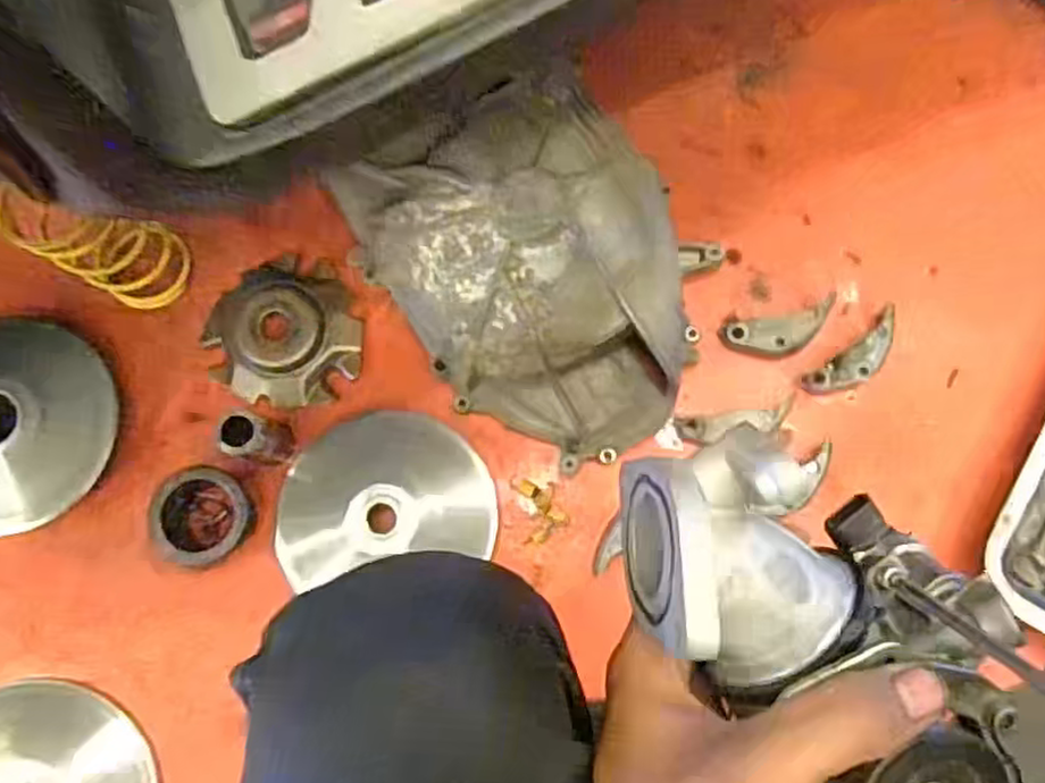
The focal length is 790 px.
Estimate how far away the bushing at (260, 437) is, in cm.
55.8
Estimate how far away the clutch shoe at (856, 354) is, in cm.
59.7
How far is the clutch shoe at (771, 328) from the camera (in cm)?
59.5
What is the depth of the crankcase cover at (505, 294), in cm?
56.9
